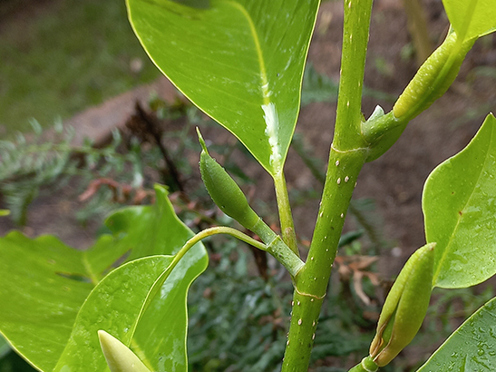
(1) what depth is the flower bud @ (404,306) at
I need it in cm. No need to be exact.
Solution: About 20 centimeters.
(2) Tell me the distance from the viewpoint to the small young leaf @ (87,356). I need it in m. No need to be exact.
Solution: About 0.22 meters.
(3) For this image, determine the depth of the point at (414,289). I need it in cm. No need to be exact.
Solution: About 19 centimeters.
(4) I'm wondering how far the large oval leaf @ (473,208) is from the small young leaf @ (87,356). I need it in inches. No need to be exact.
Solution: About 5 inches.
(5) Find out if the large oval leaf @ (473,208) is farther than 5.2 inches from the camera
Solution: Yes.
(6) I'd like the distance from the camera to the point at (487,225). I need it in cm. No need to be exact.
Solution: About 24 centimeters.
